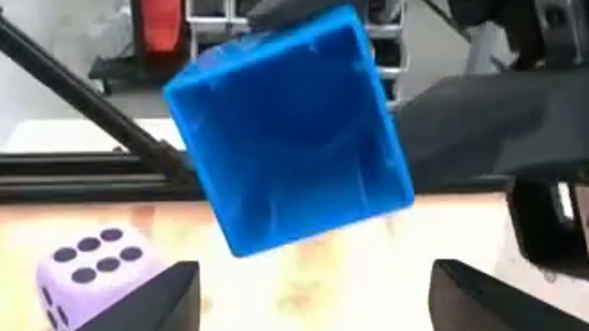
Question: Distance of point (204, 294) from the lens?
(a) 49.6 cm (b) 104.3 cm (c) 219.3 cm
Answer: (a) 49.6 cm

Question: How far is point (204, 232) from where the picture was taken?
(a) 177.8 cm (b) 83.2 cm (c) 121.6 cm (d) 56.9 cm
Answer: (d) 56.9 cm

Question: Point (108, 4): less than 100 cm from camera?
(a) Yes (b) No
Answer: (b) No

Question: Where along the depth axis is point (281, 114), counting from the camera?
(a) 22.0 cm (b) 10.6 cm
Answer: (b) 10.6 cm

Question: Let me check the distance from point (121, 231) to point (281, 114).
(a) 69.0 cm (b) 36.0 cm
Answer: (b) 36.0 cm

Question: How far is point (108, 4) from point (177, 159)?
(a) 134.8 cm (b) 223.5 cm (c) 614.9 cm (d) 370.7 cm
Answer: (b) 223.5 cm

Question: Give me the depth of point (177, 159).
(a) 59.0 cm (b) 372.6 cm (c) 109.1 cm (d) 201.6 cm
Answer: (a) 59.0 cm

